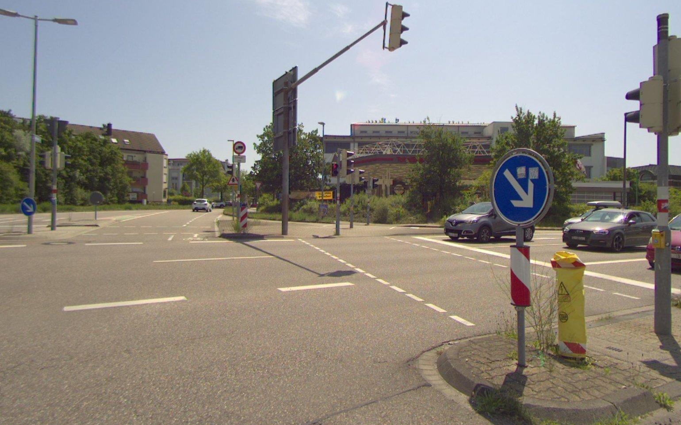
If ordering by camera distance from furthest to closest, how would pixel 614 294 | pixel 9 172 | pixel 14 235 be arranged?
pixel 9 172
pixel 14 235
pixel 614 294

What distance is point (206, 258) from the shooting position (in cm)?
974

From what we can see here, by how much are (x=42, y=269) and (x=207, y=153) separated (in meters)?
72.8

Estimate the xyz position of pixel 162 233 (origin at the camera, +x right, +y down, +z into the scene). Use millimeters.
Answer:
(-6100, 670, 14903)

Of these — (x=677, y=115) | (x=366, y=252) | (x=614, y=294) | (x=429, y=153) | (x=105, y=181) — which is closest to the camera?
(x=677, y=115)

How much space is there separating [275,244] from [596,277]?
814cm

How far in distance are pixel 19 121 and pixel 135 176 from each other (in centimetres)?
2572

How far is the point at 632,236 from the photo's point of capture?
51.7 ft

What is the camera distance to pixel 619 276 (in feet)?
29.9

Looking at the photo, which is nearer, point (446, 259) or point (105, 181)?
point (446, 259)

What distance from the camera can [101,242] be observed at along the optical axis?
11.9 m

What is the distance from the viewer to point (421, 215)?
3219cm

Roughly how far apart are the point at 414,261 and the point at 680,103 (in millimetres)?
6396

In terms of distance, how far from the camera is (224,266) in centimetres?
899

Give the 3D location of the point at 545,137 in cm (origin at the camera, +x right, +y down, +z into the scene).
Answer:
(1708, -604, 3625)

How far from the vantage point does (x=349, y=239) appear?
15143mm

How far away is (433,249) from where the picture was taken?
12853mm

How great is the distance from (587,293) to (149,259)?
853cm

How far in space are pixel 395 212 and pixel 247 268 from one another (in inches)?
958

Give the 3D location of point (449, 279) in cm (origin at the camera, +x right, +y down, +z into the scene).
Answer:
(204, 120, 820)

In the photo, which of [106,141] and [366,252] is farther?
[106,141]

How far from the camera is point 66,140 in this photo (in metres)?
53.4

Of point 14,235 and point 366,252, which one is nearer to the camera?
point 366,252
